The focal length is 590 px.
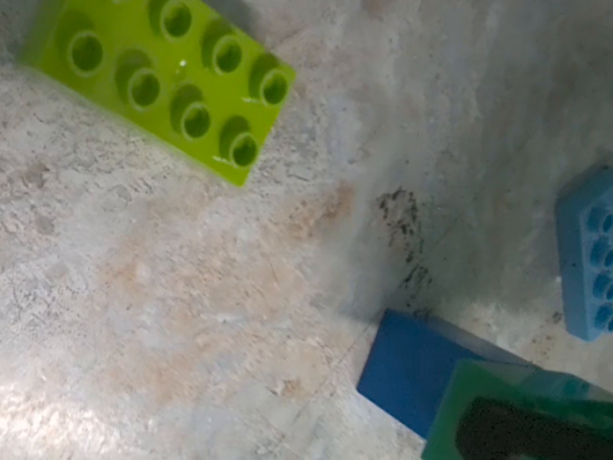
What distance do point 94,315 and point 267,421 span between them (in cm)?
8.3

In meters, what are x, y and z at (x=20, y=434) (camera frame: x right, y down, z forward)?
(-0.081, 0.057, 0.159)

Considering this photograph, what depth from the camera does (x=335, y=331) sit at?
0.230 metres

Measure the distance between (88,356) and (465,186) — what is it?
0.151 metres

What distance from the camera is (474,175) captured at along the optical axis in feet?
0.827

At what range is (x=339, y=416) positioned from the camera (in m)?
0.245

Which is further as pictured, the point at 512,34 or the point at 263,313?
the point at 512,34

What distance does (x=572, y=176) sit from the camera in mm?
290

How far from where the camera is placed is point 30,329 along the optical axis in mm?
152

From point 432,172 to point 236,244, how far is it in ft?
0.266

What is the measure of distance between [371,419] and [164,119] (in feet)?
0.522

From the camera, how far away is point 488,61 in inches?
9.40

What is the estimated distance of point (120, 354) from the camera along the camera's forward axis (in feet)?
0.570

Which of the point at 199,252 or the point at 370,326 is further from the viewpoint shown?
the point at 370,326

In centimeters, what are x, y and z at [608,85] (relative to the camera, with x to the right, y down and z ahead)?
(10.8, -5.3, 28.7)

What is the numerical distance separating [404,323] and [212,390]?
0.243 feet

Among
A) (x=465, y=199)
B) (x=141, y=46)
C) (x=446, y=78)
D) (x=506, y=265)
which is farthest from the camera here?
(x=506, y=265)

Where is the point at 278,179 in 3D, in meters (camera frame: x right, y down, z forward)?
(-0.010, -0.015, 0.194)

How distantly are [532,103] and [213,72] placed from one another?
15.2 centimetres

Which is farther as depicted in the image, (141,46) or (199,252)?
(199,252)

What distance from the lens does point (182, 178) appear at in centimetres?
17.2

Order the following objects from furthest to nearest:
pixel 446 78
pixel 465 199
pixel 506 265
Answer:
pixel 506 265, pixel 465 199, pixel 446 78

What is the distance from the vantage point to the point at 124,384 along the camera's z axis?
0.178 meters
